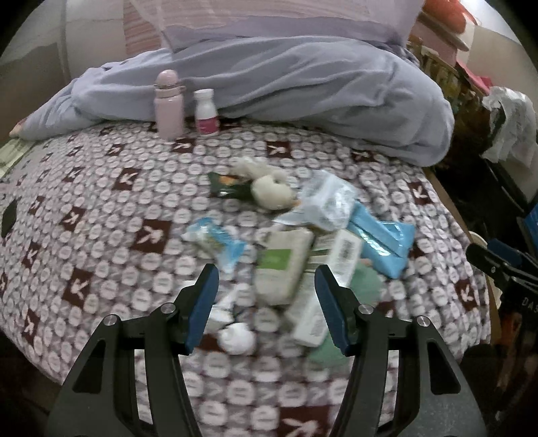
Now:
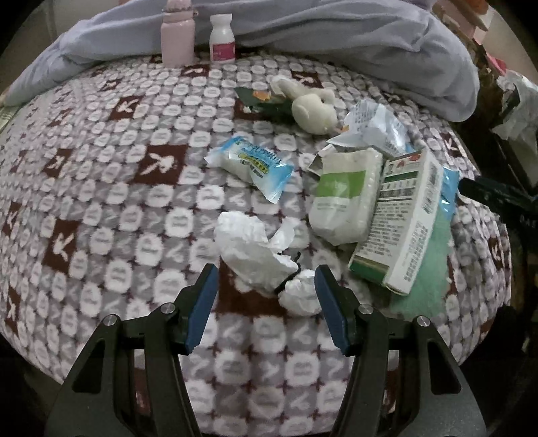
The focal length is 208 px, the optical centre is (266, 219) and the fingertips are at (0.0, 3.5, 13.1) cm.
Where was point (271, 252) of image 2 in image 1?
[219, 309]
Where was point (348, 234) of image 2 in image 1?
[278, 298]
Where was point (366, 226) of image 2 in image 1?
[288, 293]
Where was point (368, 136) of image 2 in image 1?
[307, 214]
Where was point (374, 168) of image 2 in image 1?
[299, 247]
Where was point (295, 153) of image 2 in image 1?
[253, 228]
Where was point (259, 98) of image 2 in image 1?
[224, 183]
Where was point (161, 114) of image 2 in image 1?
[154, 190]
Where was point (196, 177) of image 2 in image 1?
[177, 249]
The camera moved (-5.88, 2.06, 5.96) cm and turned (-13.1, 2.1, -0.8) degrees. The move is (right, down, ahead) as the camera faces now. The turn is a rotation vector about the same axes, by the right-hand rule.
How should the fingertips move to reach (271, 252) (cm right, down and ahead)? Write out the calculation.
In image 1: (219, 309)
Lens distortion: too large to triangulate
Depth by eye ≈ 13.0 cm
Right of the camera = (x - centre x) · depth / focal length = (271 - 266) · 13.0 / 208 = 0.3 cm
Down from the camera = (y - centre y) · depth / focal length = (252 - 219) · 13.0 / 208 = 2.1 cm
Offset = (right, down, depth) - fingertips = (0.3, 2.1, 13.0) - (0.0, 3.5, 13.1) = (0.3, -1.4, -0.1) cm
Is that point where the fingertips would close? maybe
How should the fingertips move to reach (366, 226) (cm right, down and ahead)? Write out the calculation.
In image 1: (288, 293)
Lens distortion: too large to triangulate
Depth by eye ≈ 13.9 cm
Right of the camera ≈ 7.3 cm
Down from the camera ≈ 0.5 cm
Offset = (right, down, depth) - fingertips = (7.3, 0.5, 13.9) - (0.0, 3.5, 13.1) = (7.3, -3.0, 0.8) cm
Is that point where the fingertips would close? no
